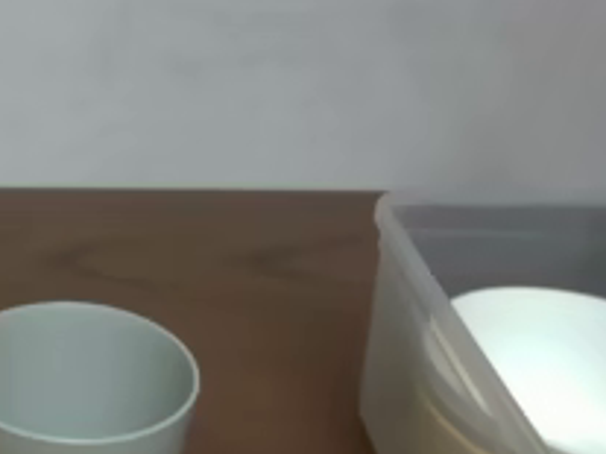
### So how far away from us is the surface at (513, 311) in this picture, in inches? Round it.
16 in

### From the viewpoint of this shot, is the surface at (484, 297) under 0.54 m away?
yep

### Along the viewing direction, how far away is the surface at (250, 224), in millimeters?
593 mm

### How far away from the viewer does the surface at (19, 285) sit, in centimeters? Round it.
48 cm

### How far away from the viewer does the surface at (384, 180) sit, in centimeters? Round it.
65 cm

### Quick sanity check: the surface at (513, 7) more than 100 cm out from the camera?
nope

